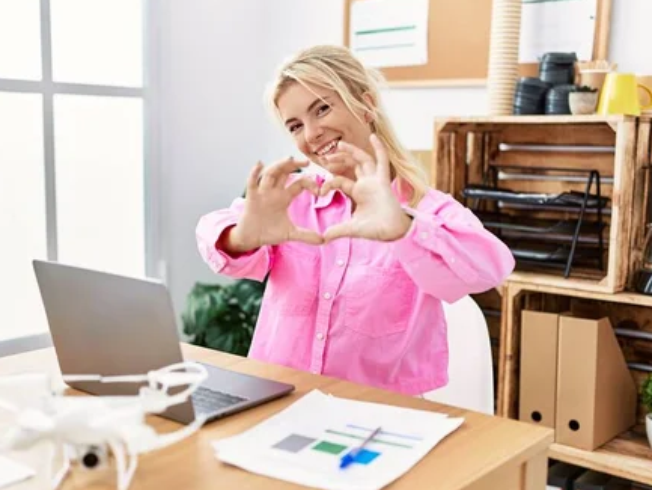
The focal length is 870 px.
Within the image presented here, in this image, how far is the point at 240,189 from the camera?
10.4 feet

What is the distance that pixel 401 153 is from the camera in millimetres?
1597

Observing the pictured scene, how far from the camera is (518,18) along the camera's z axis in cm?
234

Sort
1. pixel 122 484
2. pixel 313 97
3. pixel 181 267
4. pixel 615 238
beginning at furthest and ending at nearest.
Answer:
pixel 181 267, pixel 615 238, pixel 313 97, pixel 122 484

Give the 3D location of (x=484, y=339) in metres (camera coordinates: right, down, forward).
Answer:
(0.31, 0.18, 1.69)

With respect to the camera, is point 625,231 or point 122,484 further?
point 625,231

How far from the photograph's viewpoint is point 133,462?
0.88 m

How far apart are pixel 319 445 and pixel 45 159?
6.06 ft

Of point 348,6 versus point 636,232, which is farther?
point 348,6

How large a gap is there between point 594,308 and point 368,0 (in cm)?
121

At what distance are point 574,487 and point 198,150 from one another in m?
1.65

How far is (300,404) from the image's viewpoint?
48.0 inches

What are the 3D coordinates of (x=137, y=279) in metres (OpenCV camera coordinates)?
(-0.22, 0.04, 1.02)

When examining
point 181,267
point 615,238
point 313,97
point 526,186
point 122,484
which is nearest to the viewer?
point 122,484

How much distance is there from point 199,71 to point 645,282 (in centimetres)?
167

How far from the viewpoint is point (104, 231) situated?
2.82 meters

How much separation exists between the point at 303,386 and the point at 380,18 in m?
1.77

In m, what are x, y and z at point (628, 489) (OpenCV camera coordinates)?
(0.82, 0.66, 2.38)

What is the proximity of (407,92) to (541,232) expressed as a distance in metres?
0.73

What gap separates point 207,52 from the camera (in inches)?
120

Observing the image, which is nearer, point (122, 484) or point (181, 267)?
point (122, 484)

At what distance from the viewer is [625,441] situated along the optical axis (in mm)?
2215

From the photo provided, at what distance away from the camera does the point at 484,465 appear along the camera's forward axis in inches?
40.7
